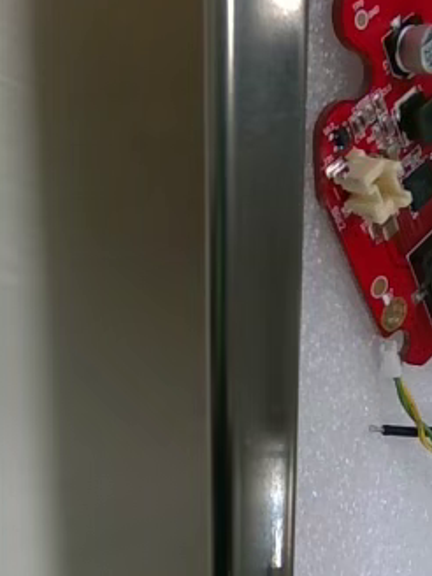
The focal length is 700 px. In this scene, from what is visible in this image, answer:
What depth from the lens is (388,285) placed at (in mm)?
147

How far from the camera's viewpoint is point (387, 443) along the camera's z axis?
0.158 m

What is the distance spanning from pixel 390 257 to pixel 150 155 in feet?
0.186

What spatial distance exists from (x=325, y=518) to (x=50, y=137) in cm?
10.1

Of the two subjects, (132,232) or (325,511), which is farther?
(325,511)

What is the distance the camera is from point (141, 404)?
0.419ft

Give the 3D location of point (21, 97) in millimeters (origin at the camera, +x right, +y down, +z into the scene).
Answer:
(-29, -29, 110)

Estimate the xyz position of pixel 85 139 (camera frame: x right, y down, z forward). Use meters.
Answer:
(-0.021, -0.024, 0.116)

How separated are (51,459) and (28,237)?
1.54 inches

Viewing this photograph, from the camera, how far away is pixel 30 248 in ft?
0.376

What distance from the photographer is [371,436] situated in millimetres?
156

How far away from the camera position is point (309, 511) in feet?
0.501

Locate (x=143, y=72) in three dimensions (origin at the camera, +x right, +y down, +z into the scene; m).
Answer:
(-0.012, -0.035, 0.118)

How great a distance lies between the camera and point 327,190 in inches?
5.40

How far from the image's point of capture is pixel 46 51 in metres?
0.111

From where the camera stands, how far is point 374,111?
0.453 feet

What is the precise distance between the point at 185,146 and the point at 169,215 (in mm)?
12

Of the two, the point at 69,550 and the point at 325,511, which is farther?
the point at 325,511
